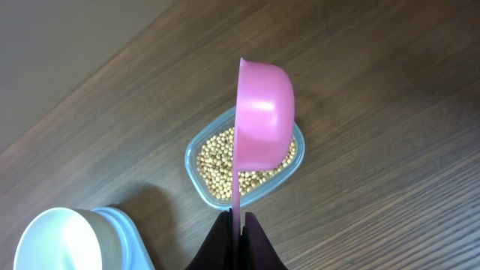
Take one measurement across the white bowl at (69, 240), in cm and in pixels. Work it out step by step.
Real size ≈ 15.1 cm
Edge pixels: (20, 238), (118, 238)
Size in the image = 118 − 20 = 98 px
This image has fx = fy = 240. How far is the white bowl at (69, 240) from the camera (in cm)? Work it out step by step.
Depth = focal length × real size ÷ size in the image = 240 × 15.1 ÷ 98 = 37.0 cm
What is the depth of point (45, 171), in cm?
52.0
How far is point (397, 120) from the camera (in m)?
0.34
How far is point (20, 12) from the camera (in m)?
0.36
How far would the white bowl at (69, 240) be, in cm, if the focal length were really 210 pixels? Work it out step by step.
Depth = focal length × real size ÷ size in the image = 210 × 15.1 ÷ 98 = 32.4 cm
